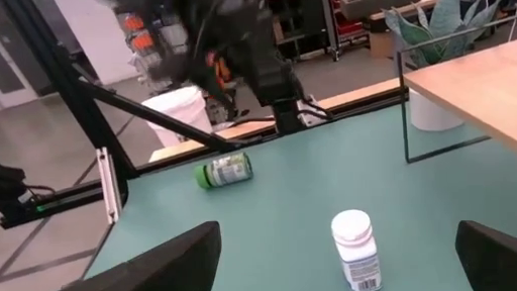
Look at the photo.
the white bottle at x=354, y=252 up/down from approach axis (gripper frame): down: 4.8 inches
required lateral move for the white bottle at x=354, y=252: right
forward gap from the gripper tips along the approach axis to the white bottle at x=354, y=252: 6.9 inches
